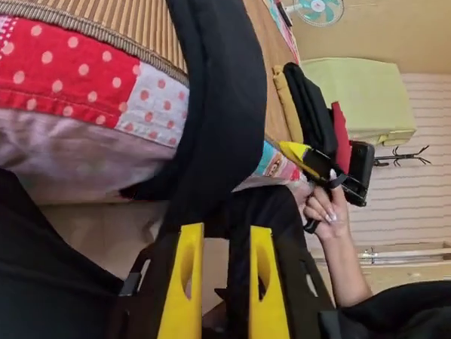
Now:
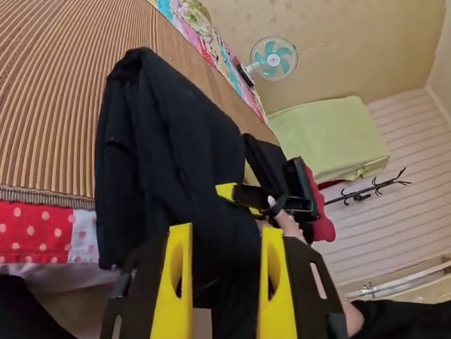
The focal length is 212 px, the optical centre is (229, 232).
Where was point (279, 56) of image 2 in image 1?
[324, 3]
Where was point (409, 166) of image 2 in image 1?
[432, 146]
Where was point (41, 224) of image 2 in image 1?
[98, 66]
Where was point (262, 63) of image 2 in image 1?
[305, 6]
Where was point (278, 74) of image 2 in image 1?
[320, 20]
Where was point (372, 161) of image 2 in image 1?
[397, 131]
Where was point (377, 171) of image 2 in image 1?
[400, 142]
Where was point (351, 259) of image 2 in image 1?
[357, 223]
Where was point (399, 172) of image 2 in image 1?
[421, 149]
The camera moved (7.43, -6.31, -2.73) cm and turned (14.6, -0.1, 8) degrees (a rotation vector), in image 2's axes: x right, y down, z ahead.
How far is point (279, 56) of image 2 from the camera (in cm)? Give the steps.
In image 1: (324, 3)
Lens distortion: too large to triangulate
Depth ≈ 115.5 cm
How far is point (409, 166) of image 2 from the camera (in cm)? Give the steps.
In image 1: (432, 146)
Lens distortion: too large to triangulate
Depth ≈ 185.5 cm
